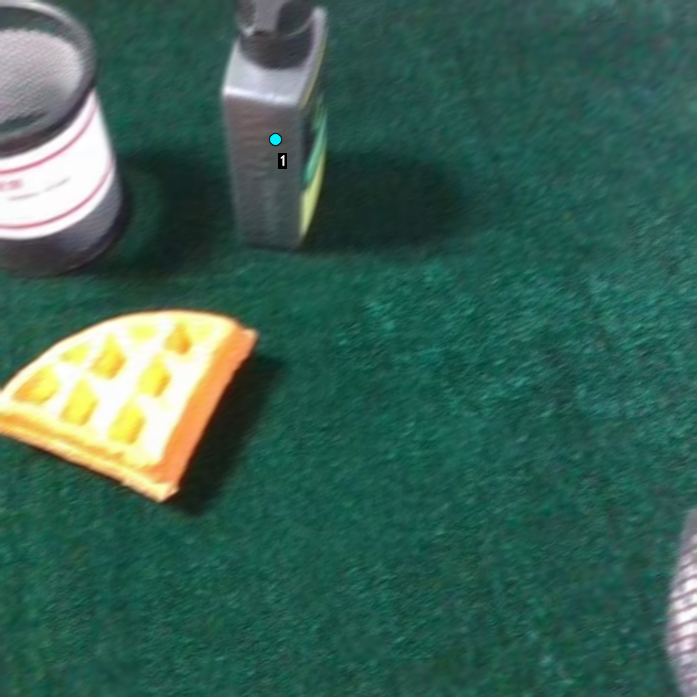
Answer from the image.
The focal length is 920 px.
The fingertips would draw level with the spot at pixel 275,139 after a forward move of 30.5cm.
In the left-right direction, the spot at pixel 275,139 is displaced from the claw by 0.8cm left.
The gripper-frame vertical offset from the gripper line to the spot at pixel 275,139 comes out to 0.6cm up.
